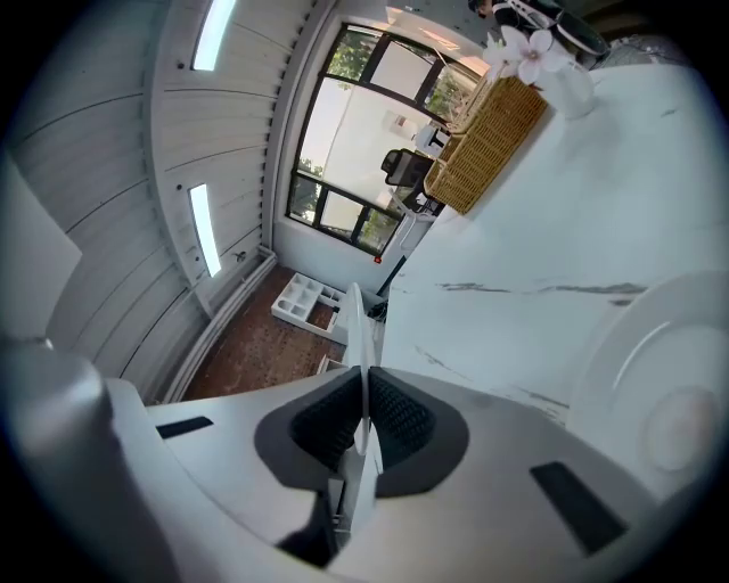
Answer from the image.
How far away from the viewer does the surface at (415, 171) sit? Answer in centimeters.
176.8 centimeters
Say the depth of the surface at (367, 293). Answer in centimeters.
372.5 centimeters
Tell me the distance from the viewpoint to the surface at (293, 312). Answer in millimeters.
3047 millimeters
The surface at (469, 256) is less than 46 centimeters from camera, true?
yep
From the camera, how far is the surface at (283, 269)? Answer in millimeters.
3858 millimeters
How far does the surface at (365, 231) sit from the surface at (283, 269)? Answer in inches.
84.6 inches
